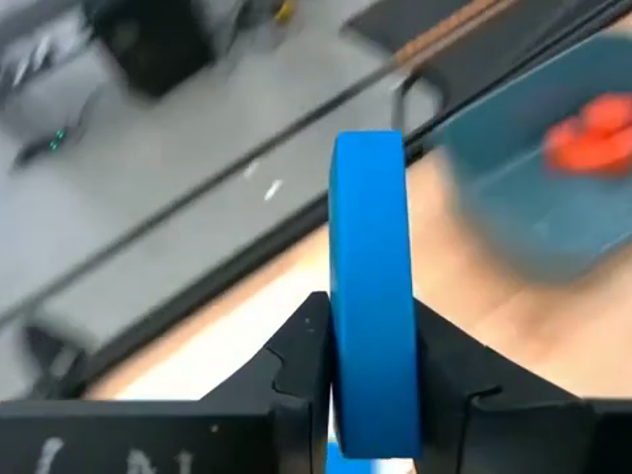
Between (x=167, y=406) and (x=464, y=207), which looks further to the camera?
(x=464, y=207)

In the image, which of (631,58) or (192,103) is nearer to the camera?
(631,58)

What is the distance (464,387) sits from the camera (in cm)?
6.0

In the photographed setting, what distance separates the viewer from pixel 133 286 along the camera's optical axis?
155.9 cm

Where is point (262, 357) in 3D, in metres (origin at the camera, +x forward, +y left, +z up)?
(0.070, 0.009, -0.020)

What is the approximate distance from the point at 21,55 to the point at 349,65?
1.744 meters

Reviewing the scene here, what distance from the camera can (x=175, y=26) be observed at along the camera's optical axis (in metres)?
2.061

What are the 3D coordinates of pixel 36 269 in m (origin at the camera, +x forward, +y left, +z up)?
(1.743, 1.145, -0.132)

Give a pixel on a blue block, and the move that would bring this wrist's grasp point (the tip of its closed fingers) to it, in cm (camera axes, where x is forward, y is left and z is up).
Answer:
(366, 263), offset (-2.9, 0.2, 1.5)

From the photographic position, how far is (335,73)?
1.979 m

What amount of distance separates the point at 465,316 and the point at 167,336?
25.8 centimetres

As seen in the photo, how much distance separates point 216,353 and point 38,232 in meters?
1.889

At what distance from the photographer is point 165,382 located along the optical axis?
1.183 feet

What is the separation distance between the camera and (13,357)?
1.524 meters

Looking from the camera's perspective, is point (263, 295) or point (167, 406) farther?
point (263, 295)

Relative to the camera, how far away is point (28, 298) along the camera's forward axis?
166.0 centimetres

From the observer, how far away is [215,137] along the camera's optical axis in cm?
192.1

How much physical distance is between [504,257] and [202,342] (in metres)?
0.258
